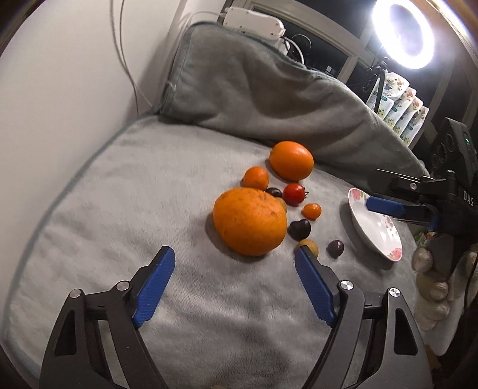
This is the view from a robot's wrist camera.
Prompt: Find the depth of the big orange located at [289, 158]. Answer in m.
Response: about 0.275 metres

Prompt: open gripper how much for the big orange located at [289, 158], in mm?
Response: about 73 millimetres

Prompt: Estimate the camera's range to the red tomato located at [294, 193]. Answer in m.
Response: about 0.253 metres

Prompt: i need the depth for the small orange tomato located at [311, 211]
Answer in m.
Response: about 0.250 metres

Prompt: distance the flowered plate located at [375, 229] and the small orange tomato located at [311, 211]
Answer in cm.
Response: about 20.7 centimetres

